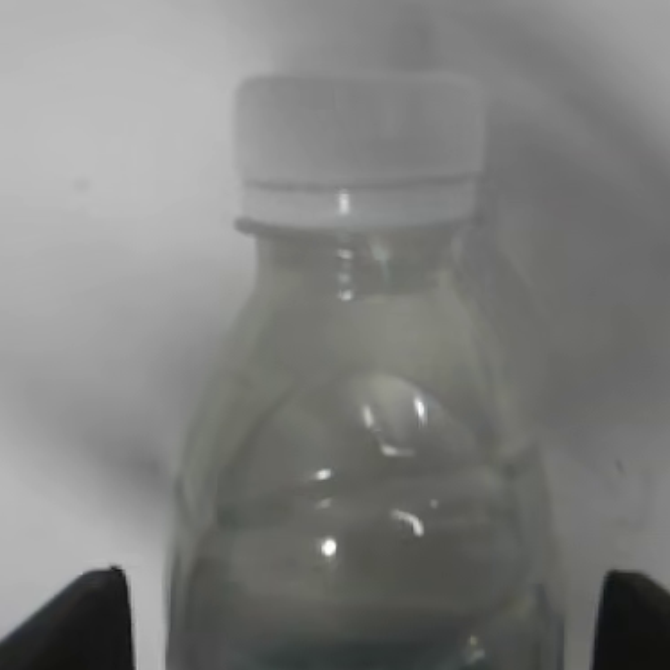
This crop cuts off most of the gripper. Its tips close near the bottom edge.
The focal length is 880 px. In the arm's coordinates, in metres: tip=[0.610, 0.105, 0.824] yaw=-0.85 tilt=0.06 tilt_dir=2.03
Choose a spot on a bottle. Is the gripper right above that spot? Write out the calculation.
Bottle: pixel (367, 537)
Where the gripper would land: (370, 536)
Offset right in the picture ≈ 0.000 m
Offset up in the picture ≈ 0.000 m
Picture right, in the arm's axes = (cos(yaw), sin(yaw)) = (cos(-0.85), sin(-0.85)) = (0.660, -0.751)
Picture up, in the arm's axes = (-sin(yaw), cos(yaw)) = (0.751, 0.660)
Move = offset right * picture right + offset up * picture up = 0.000 * (0.660, -0.751) + 0.000 * (0.751, 0.660) = (0.000, 0.000) m
Target = tip + move = (0.610, 0.105) + (0.000, 0.000) = (0.610, 0.105) m
Distance to move = sqrt(0.000^2 + 0.000^2) = 0.000 m
Lined up (within 0.02 m)? 0.000 < 0.02, so yes
